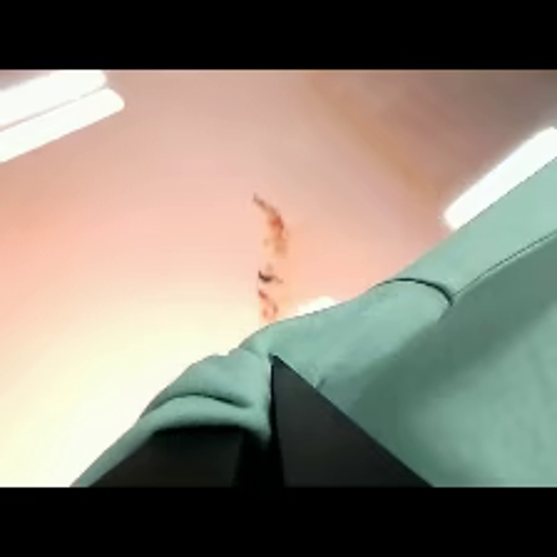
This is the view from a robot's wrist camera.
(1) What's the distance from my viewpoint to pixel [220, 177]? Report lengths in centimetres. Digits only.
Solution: 78.0
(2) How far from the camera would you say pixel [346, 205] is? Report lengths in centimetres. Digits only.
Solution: 78.8
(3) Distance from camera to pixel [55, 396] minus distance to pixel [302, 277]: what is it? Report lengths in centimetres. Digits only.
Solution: -11.4
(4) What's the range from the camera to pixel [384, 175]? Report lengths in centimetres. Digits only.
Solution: 82.3
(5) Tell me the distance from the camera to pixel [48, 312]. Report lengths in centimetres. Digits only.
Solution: 64.9
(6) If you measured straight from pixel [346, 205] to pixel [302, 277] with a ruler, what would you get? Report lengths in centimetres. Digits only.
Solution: 13.5
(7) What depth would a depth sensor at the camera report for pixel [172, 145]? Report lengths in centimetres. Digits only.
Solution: 79.6
